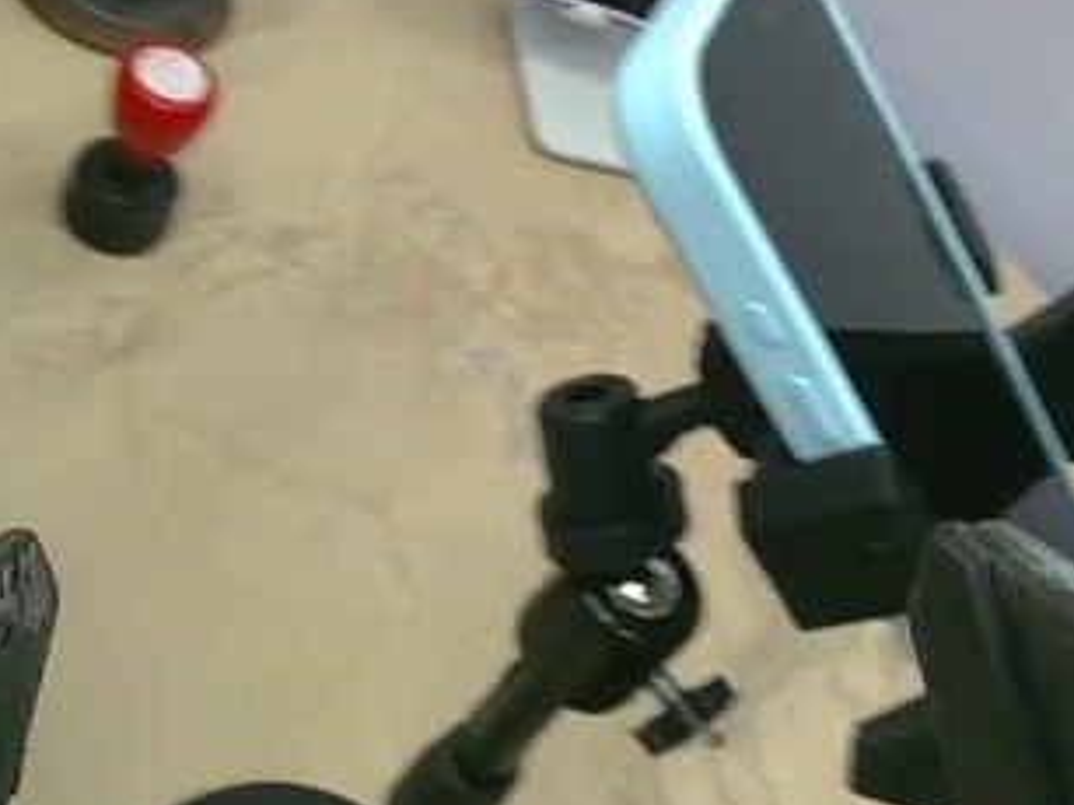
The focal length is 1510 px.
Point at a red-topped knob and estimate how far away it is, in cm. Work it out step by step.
Location: (162, 78)
Edge pixels: (164, 47), (164, 159)
Span in the image = 159 − 47 = 112 px
Actual span ≈ 3.7 cm
Depth = focal length × actual span ÷ span in the image = 1510 × 3.7 ÷ 112 = 49.9 cm
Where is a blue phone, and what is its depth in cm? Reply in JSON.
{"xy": [781, 176], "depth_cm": 20.2}
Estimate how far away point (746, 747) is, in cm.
54.2
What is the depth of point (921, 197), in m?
0.252
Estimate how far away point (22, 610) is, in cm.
14.0
